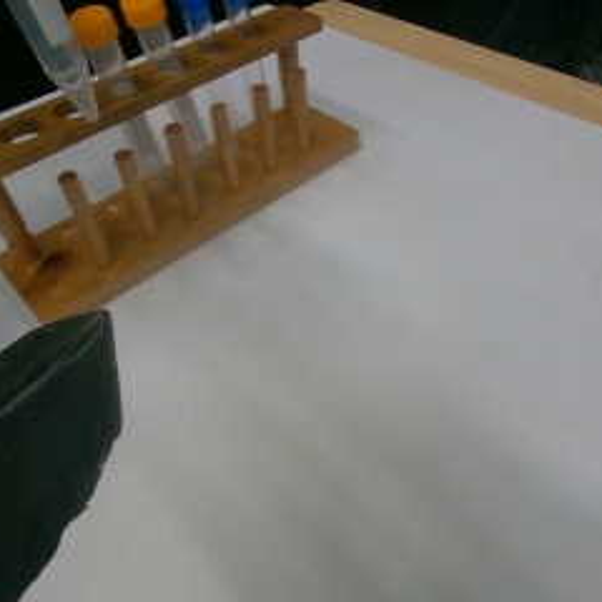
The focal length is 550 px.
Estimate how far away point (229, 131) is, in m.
0.317
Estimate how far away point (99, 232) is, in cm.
29.2
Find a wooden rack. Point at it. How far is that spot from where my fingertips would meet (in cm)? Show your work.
Where the fingertips would meet: at (370, 332), depth ≈ 11.2 cm
Wooden rack: at (71, 267), depth ≈ 30.5 cm
Ahead = object depth - fingertip depth = 30.5 - 11.2 = 19.3 cm
Right of the fingertips ≈ -15.2 cm
Down from the fingertips ≈ -2.5 cm
Total distance = sqrt(ahead^2 + right^2 + down^2) = sqrt(19.3^2 + (-15.2)^2 + (-2.5)^2) = 24.7 cm
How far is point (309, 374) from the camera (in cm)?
26.8
